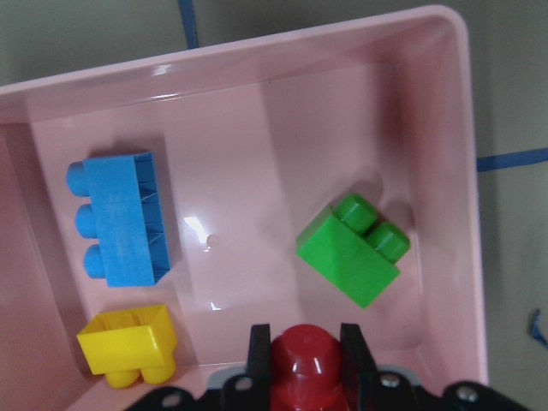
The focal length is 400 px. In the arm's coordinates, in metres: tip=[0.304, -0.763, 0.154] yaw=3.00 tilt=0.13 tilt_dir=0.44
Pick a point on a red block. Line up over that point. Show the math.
Red block: pixel (307, 369)
Where the gripper would land: (306, 351)
Gap right in the picture ≈ 0.002 m
Gap up in the picture ≈ 0.007 m (as if seen from straight overhead; perspective puts the point's pixel below the landing spot)
Picture right, in the arm's axes = (cos(yaw), sin(yaw)) = (cos(3.00), sin(3.00)) = (-0.990, 0.141)
Picture up, in the arm's axes = (-sin(yaw), cos(yaw)) = (-0.141, -0.990)
Move = gap right × picture right + gap up × picture up = 0.002 × (-0.990, 0.141) + 0.007 × (-0.141, -0.990) = (-0.003, -0.007) m
Target = tip + move = (0.304, -0.763) + (-0.003, -0.007) = (0.301, -0.770) m
Distance to move = √((-0.003)² + (-0.007)²) = 0.008 m
Already lined up (within 0.02 m)? 0.008 < 0.02, so yes
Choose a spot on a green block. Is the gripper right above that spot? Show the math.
Green block: pixel (351, 252)
Where the gripper would land: (306, 351)
Gap right in the picture ≈ 0.026 m
Gap up in the picture ≈ 0.009 m
Picture right, in the arm's axes = (cos(yaw), sin(yaw)) = (cos(3.00), sin(3.00)) = (-0.990, 0.141)
Picture up, in the arm's axes = (-sin(yaw), cos(yaw)) = (-0.141, -0.990)
Move = gap right × picture right + gap up × picture up = 0.026 × (-0.990, 0.141) + 0.009 × (-0.141, -0.990) = (-0.027, -0.005) m
Target = tip + move = (0.304, -0.763) + (-0.027, -0.005) = (0.277, -0.768) m
Distance to move = √((-0.027)² + (-0.005)²) = 0.027 m
Lined up (within 0.02 m)? 0.027 ≥ 0.02, so no
